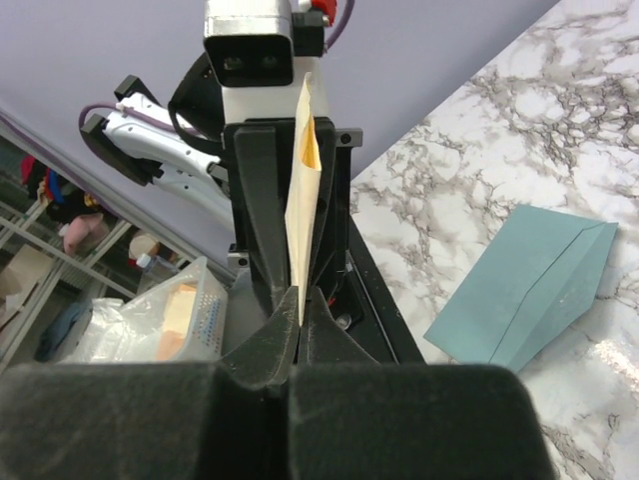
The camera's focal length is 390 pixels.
(1) closer to camera: point x=99, y=47 or point x=94, y=265? Tell me briefly.
Solution: Point x=99, y=47 is nearer.
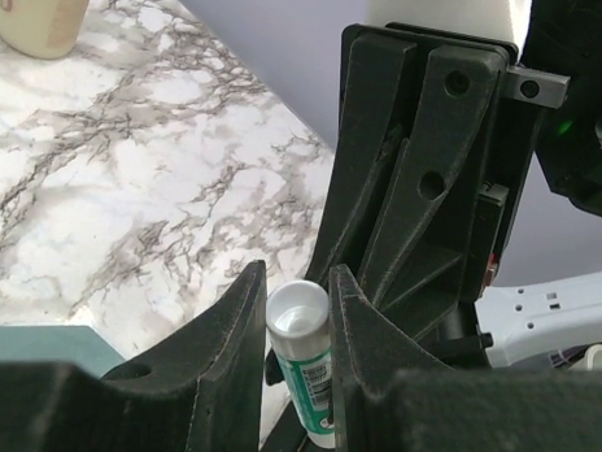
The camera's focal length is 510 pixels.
(2) closer to camera: point x=571, y=70 or point x=261, y=187? Tell me briefly.
Solution: Point x=571, y=70 is nearer.
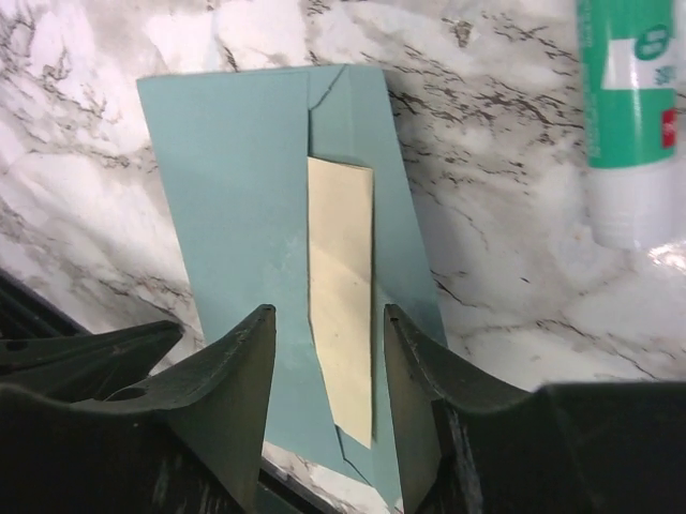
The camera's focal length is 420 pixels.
(3) closer to camera: point x=132, y=391 or point x=312, y=76? Tell me briefly.
Solution: Point x=132, y=391 is nearer.
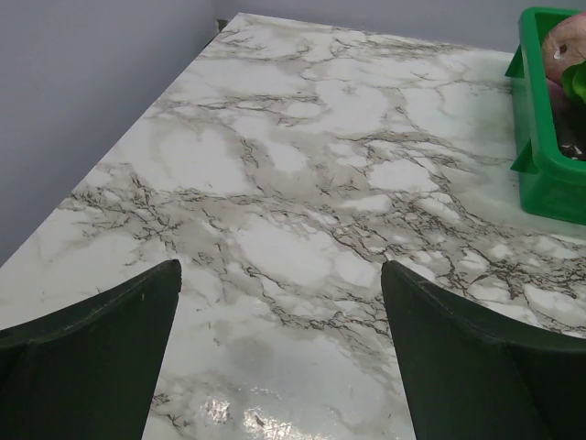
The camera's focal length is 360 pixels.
(4) closer to camera: point x=233, y=379 or point x=540, y=76? Tell me briefly.
Solution: Point x=233, y=379 is nearer.
